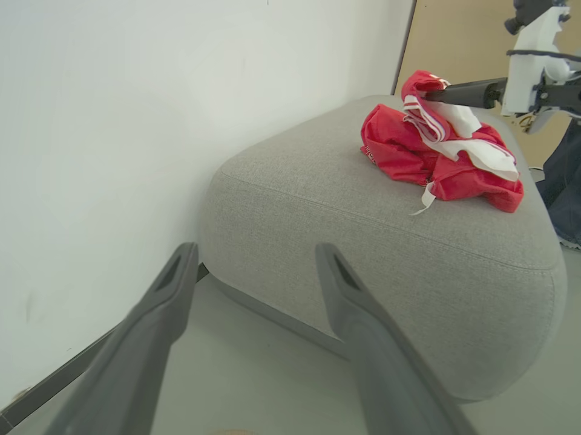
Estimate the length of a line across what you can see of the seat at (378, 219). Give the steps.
Actual size ≈ 50.6 cm
Endpoints: (226, 160), (566, 293)
Size in pixels = √((566 - 226)² + (293 - 160)²) = 365 px
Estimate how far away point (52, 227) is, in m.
0.401
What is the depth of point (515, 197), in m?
0.361
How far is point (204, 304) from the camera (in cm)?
67.0
